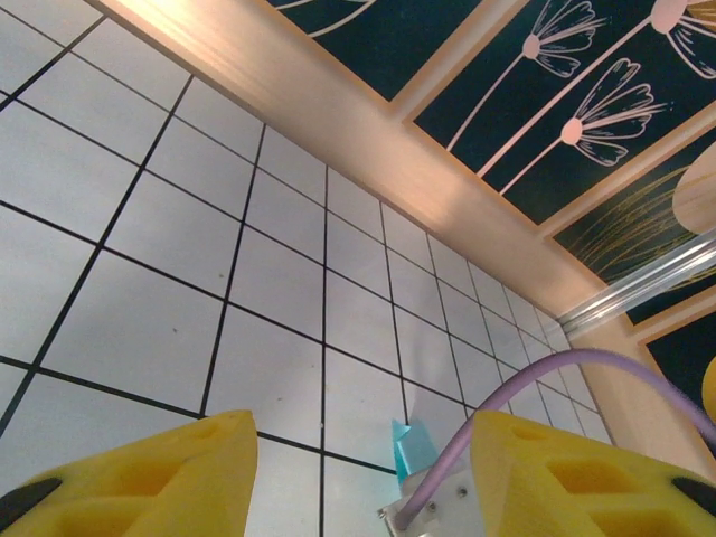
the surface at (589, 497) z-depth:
6 cm
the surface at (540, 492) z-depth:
6 cm
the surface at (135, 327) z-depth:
30 cm
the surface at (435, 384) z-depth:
49 cm
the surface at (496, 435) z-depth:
8 cm
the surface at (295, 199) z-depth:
51 cm
